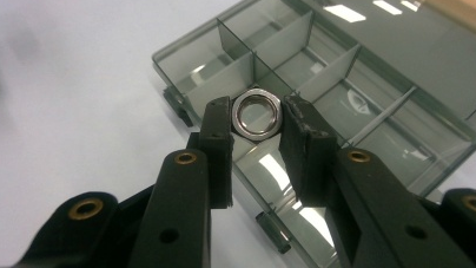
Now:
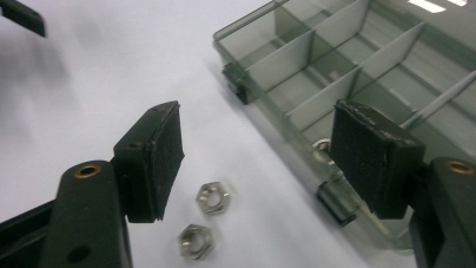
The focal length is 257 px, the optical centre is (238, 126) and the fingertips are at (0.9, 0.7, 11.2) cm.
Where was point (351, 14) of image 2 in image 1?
[291, 35]
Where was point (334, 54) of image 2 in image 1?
[274, 76]
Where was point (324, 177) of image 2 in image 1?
[263, 207]
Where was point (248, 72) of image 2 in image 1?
[185, 98]
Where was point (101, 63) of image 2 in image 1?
[41, 80]
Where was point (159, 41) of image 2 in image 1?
[103, 56]
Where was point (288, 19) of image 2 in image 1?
[231, 37]
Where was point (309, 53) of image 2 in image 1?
[253, 72]
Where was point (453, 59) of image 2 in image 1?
[387, 81]
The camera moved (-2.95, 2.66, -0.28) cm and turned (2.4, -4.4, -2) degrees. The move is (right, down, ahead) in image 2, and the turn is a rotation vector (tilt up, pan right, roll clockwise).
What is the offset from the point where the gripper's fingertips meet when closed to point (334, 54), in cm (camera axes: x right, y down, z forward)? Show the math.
Same point in image 1: (274, 76)
Lens distortion: small
With the camera's turn undone = (274, 76) rotated by (-2.4, 4.4, 2) degrees = (296, 88)
Shift in x = 296 - 334 = -38 px
Pixels from centre = 296 - 238 = 58 px
Depth = (focal length * move right - pixels from centre * move ahead) / shift = (257 * (-2.95) - 58 * (-0.28)) / (-38) = (-758.15 - (-16.24)) / (-38) = -741.91 / (-38) = 19.5 cm
Right of the camera = (x - centre x) * depth / focal length = (334 - 238) * 19.5 / 257 = 7.3 cm
Down from the camera = (y - centre y) * depth / focal length = (54 - 126) * 19.5 / 257 = -5.5 cm
From the fingertips = (right, down, depth) - fingertips = (7.3, -5.5, 19.5) - (0.9, 0.7, 11.2) = (6.4, -6.2, 8.3) cm
Between the fingers? no
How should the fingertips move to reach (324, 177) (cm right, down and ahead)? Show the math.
Same point in image 1: (263, 207)
Lens distortion: small
With the camera's turn undone = (263, 207) rotated by (-2.4, 4.4, 2) degrees = (281, 221)
Shift in y = 221 - 177 = 44 px
Pixels from centre = 221 - 126 = 95 px
Depth = (focal length * move down - pixels from centre * move ahead) / shift = (257 * 2.66 - 95 * (-0.28)) / 44 = (683.62 - (-26.6)) / 44 = 710.22 / 44 = 16.1 cm
Right of the camera = (x - centre x) * depth / focal length = (324 - 238) * 16.1 / 257 = 5.4 cm
Down from the camera = (y - centre y) * depth / focal length = (177 - 126) * 16.1 / 257 = 3.2 cm
From the fingertips = (right, down, depth) - fingertips = (5.4, 3.2, 16.1) - (0.9, 0.7, 11.2) = (4.5, 2.5, 4.9) cm
Between the fingers? no
